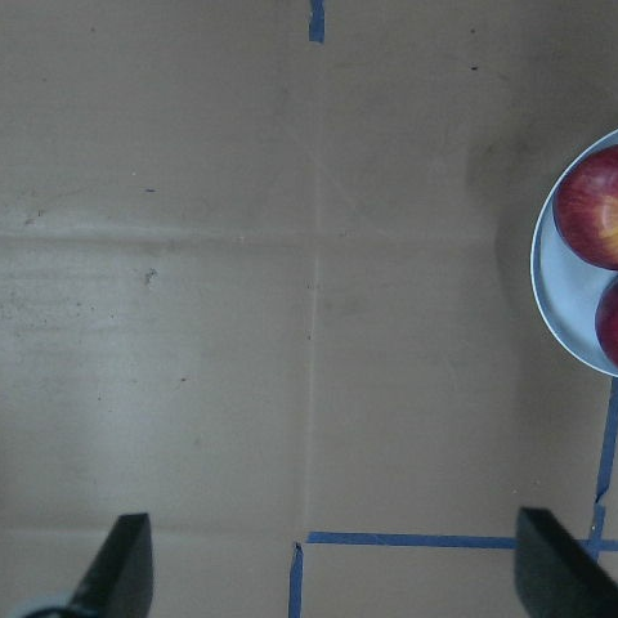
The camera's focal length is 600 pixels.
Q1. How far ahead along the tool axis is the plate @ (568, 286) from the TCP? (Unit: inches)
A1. 10.8in

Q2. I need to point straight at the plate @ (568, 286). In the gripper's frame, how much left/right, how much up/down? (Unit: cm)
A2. Right by 18.8cm, up by 4.7cm

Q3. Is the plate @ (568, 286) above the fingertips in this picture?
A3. Yes

